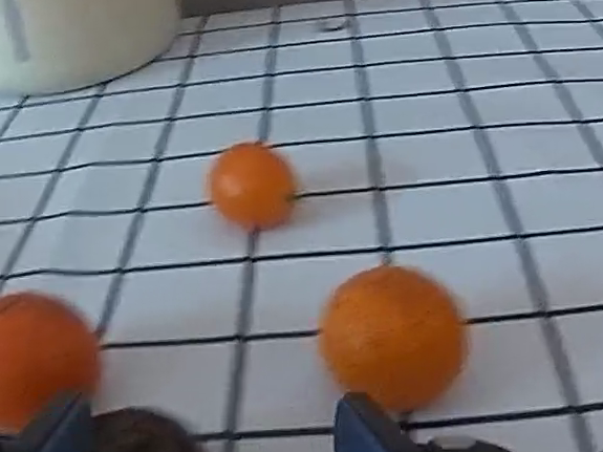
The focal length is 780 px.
Input: Distance of the smaller orange @ x=253, y=186 relative to the small orange @ x=392, y=332 in centimeters? No need to be exact. Return JSON.
Output: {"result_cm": 10}
Input: Jaw opening for the smaller orange @ x=253, y=186 in centimeters? No need to be exact. Return JSON.
Output: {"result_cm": 3}
Input: Which sits closer to the camera, the small orange @ x=392, y=332 or the smaller orange @ x=253, y=186, in this frame? Return JSON.
Output: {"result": "small orange"}
